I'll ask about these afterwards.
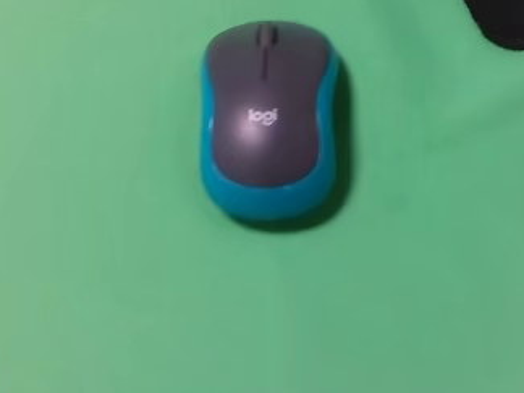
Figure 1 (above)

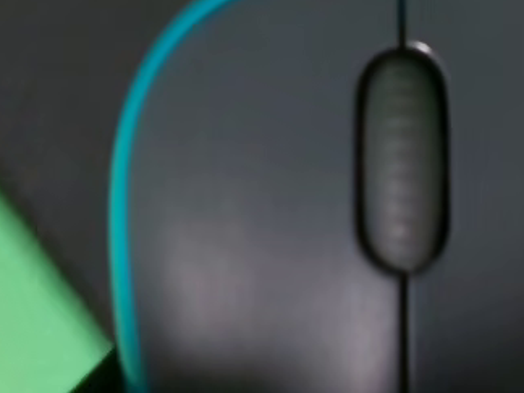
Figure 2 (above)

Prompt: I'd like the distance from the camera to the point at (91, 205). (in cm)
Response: roughly 20.9 cm

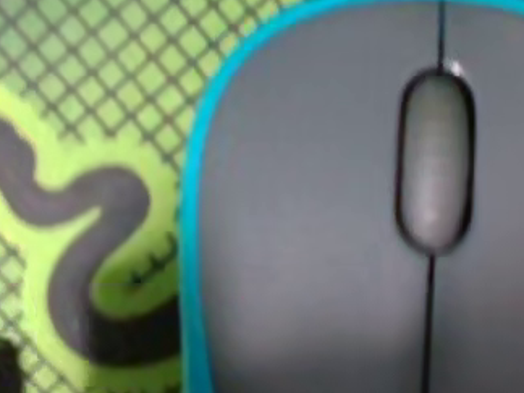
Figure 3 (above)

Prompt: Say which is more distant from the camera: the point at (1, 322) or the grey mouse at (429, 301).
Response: the point at (1, 322)

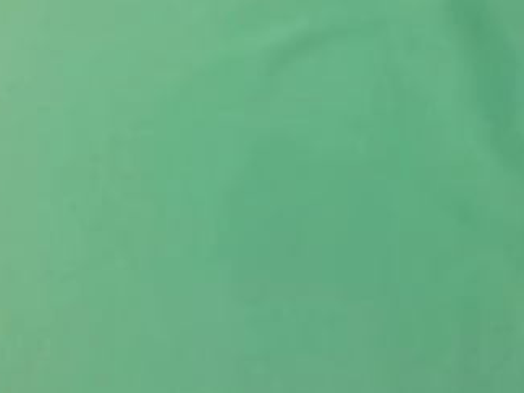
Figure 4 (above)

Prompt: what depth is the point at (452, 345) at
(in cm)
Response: roughly 36.6 cm

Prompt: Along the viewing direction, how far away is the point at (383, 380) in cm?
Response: roughly 36.2 cm

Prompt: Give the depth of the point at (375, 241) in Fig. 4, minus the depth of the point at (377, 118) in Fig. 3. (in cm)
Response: 28.1 cm

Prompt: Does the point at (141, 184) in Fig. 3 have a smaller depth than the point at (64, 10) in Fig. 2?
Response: yes

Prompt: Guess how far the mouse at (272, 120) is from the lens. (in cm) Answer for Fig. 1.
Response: roughly 38.7 cm

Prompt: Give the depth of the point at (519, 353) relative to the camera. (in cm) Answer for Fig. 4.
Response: roughly 36.2 cm

